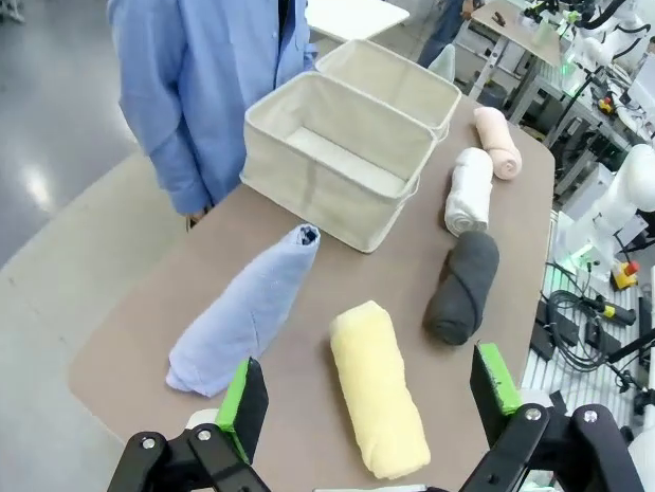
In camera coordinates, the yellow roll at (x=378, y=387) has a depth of 0.45 m.
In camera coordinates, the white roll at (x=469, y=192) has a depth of 0.69 m.
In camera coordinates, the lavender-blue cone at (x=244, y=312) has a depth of 0.42 m.
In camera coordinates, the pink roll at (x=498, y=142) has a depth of 0.83 m.
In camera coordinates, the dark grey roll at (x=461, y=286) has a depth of 0.57 m.
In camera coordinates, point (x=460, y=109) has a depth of 1.01 m.
